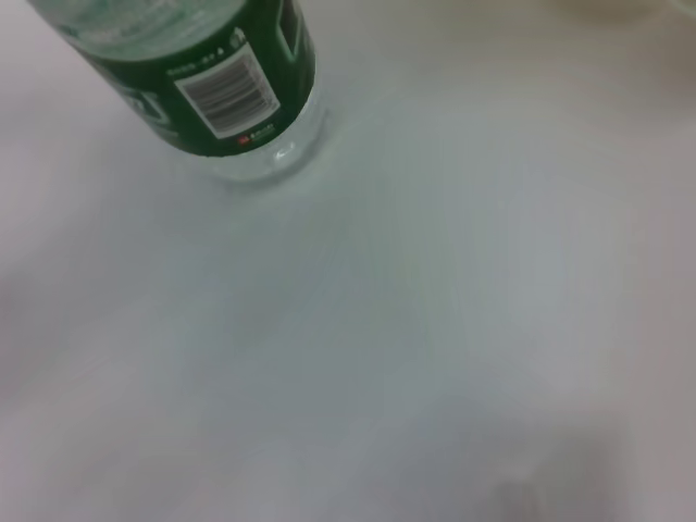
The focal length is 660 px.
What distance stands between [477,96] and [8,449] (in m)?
0.197

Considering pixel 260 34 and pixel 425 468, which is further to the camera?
pixel 425 468

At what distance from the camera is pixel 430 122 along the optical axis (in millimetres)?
229

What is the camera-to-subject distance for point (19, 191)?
246 mm

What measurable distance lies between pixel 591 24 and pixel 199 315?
6.60 inches

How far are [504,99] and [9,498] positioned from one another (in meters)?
0.210

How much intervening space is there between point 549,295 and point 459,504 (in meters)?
0.069

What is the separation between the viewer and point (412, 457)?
200mm

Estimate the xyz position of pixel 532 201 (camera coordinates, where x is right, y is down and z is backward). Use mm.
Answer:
(58, -20, -216)

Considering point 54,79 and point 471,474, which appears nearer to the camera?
point 471,474

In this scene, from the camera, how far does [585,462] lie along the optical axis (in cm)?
19.2

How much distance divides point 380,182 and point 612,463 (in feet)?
0.372

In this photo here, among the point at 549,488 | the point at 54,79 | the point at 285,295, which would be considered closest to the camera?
the point at 549,488

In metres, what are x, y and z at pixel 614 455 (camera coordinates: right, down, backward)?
(0.075, 0.056, -0.192)

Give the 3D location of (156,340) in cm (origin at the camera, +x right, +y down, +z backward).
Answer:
(-6.7, 2.6, -22.2)

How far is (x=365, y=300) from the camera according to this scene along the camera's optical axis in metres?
0.215

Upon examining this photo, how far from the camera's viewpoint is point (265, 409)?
0.689ft

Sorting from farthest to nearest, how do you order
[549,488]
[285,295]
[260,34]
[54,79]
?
[54,79] > [285,295] > [549,488] > [260,34]

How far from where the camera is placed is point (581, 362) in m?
0.200

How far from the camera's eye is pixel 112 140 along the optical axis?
9.68 inches

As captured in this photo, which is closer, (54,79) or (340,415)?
(340,415)

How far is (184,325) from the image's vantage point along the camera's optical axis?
0.222 meters

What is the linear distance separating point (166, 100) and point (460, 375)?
0.383ft
